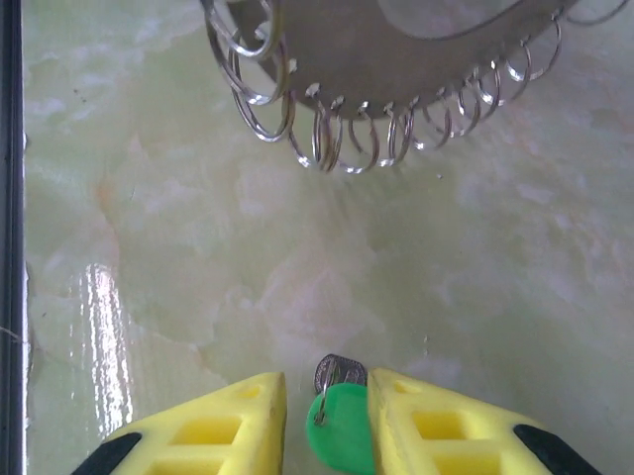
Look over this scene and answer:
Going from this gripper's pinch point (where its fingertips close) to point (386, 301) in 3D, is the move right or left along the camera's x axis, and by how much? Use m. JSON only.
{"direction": "right", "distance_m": 0.020}

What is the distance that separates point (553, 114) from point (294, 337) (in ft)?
0.510

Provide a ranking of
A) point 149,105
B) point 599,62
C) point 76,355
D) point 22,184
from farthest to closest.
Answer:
1. point 599,62
2. point 149,105
3. point 22,184
4. point 76,355

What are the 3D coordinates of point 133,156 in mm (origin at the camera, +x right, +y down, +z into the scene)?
(-68, -30, 139)

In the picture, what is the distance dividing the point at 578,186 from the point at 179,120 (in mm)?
163

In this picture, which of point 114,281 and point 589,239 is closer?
point 114,281

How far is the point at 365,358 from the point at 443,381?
0.081 ft

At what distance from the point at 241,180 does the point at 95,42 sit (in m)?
0.095

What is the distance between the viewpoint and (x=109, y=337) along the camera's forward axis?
11.1 cm

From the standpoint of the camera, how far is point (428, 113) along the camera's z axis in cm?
16.4

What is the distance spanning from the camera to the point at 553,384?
0.393ft

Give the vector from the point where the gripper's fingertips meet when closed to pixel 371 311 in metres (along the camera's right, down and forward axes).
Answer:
(0.015, -0.013, 0.031)

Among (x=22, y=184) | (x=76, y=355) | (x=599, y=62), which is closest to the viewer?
(x=76, y=355)

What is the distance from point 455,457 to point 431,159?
0.390 feet

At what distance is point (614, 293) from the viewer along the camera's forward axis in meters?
0.137

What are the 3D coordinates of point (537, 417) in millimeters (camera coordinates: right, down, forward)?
(66, 54, 115)

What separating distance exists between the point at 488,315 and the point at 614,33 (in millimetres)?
193

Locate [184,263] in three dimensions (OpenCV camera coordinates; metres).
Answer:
(-0.043, 0.008, 0.123)

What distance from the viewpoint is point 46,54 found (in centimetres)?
15.6

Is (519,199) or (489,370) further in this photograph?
(519,199)

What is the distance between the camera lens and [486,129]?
16.6cm

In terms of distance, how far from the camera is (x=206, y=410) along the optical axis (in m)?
0.072

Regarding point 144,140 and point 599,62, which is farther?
point 599,62

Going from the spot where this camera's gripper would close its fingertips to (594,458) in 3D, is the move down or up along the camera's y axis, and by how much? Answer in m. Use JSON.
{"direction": "down", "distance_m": 0.028}

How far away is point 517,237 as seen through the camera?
143 millimetres

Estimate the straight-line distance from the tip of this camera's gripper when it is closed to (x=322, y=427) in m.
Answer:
0.017

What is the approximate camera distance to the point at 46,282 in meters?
0.116
